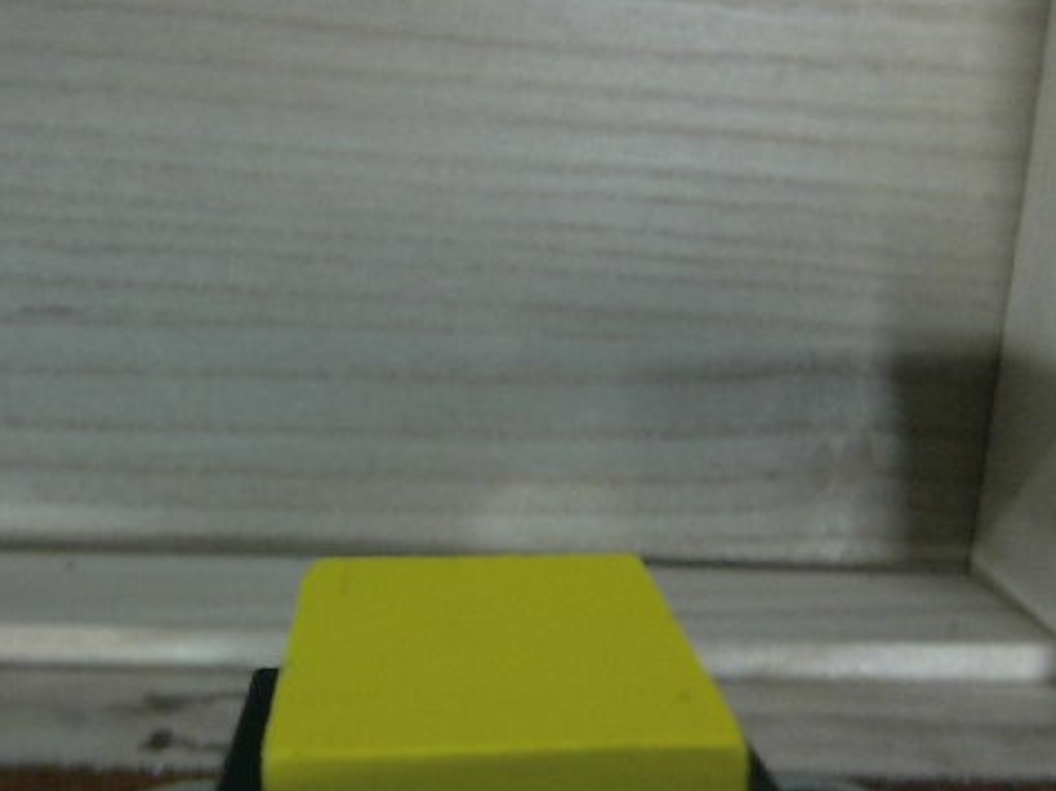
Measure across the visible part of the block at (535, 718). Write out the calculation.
Actual size ≈ 5.3 cm
Opposite edges: (270, 718), (731, 718)
Size in pixels = 731 - 270 = 461 px
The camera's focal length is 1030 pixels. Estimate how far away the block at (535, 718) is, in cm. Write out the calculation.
Depth = focal length * actual size / size in pixels = 1030 * 5.3 / 461 = 11.8 cm
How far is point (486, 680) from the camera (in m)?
0.124
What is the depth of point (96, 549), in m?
0.238
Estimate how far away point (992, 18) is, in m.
0.230
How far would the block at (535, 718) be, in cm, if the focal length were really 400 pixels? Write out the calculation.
Depth = focal length * actual size / size in pixels = 400 * 5.3 / 461 = 4.6 cm
